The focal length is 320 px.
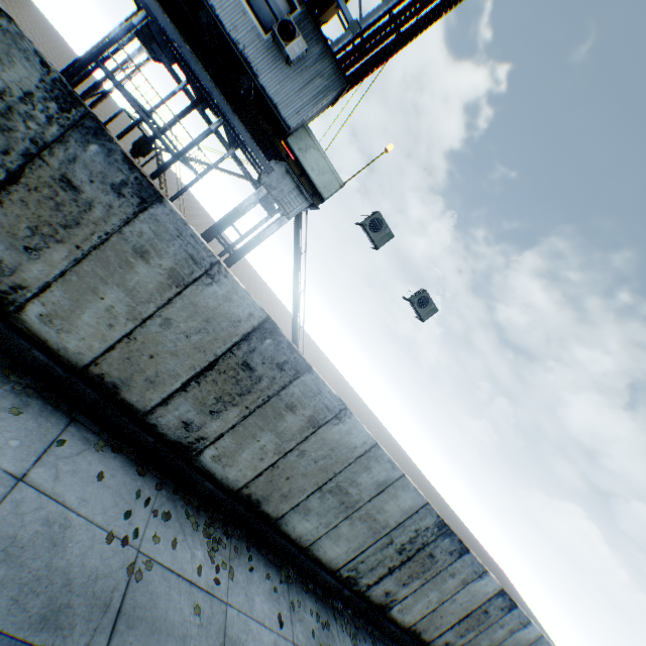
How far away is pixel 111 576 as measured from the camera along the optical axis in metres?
4.18

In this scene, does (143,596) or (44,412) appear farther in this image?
(44,412)

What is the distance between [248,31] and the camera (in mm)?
7148

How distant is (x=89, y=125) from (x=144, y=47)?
15.7m

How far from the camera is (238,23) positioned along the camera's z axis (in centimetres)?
707

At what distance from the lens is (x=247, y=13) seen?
23.1 ft

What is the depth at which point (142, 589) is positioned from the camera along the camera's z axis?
440 cm

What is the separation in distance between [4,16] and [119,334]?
13.3 ft

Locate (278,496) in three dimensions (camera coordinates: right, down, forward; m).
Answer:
(-0.95, 3.68, 6.86)

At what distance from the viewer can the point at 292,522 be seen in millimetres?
7168

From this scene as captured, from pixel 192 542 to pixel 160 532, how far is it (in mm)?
679

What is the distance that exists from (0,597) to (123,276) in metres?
3.85

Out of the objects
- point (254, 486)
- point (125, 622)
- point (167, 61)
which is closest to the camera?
point (125, 622)

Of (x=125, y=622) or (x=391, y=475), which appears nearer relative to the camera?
(x=125, y=622)

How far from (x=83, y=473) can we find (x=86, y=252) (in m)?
3.25

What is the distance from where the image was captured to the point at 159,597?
4535mm

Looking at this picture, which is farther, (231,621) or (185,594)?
(231,621)

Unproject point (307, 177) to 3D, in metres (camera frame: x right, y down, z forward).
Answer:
(-0.46, -4.29, 9.50)

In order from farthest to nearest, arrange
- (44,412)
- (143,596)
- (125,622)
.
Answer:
1. (44,412)
2. (143,596)
3. (125,622)

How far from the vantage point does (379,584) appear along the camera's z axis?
333 inches

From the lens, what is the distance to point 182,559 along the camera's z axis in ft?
17.1

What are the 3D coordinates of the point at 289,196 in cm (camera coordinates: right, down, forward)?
(-101, -380, 968)

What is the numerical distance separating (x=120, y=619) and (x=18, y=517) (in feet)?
5.72
